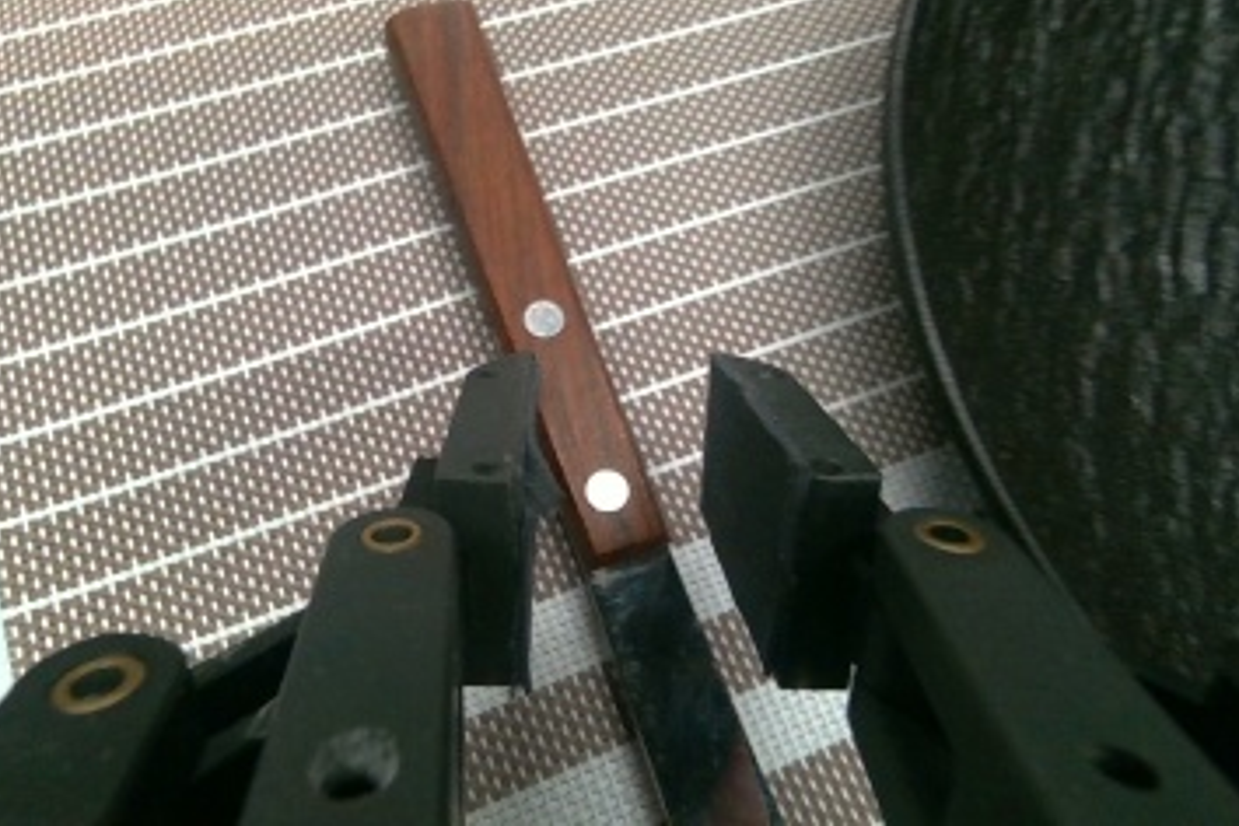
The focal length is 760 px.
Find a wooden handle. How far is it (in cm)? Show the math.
Location: (435, 36)
Opposite edges: (486, 296), (565, 267)
Span in pixels = √((565 − 486)² + (296 − 267)²) = 84 px
True span ≈ 1.3 cm
Distance from the camera = focal length × true span / span in pixels = 760 × 1.3 / 84 = 11.8 cm
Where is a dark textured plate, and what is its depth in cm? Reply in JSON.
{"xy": [1090, 120], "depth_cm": 12.5}
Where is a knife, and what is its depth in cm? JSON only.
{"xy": [666, 680], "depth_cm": 10.4}
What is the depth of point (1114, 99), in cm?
12.7
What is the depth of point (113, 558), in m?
0.110
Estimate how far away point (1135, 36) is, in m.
0.130
